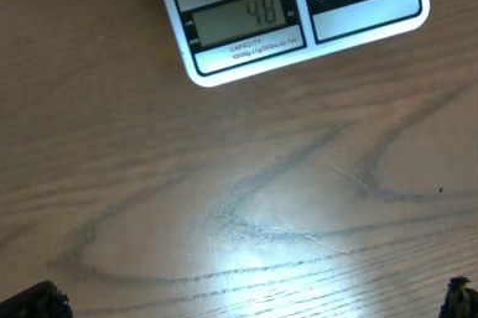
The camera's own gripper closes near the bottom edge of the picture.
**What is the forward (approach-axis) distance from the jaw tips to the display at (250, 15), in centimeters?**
approx. 17.9 cm

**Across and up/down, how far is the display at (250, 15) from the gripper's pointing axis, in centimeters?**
left 0.4 cm; up 5.0 cm

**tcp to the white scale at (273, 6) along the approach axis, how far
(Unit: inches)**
approx. 7.1 in

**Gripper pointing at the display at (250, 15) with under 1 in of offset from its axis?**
no

